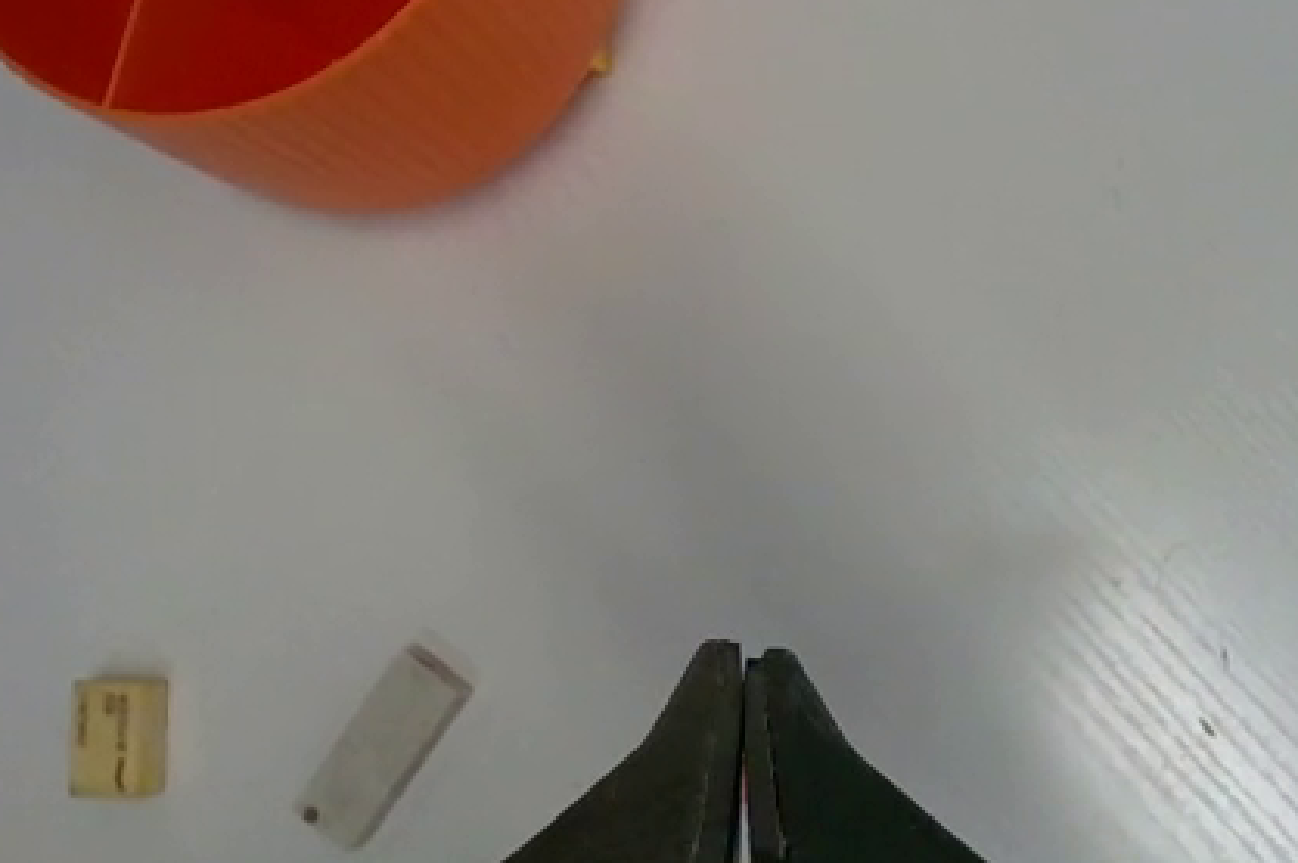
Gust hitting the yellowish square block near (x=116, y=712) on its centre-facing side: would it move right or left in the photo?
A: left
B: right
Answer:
A: left
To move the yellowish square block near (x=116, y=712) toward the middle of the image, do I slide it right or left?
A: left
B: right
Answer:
B: right
